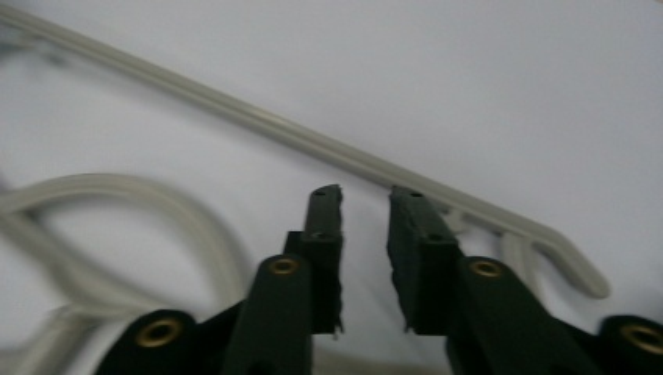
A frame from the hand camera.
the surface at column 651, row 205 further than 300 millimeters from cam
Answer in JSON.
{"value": false}
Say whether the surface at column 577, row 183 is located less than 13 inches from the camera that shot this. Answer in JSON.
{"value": true}
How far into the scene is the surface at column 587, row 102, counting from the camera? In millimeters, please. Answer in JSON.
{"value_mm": 173}
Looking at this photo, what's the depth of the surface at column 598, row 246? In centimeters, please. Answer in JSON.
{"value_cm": 14.0}
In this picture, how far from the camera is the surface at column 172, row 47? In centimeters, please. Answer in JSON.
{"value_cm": 19.4}
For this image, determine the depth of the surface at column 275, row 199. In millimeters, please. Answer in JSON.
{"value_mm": 151}
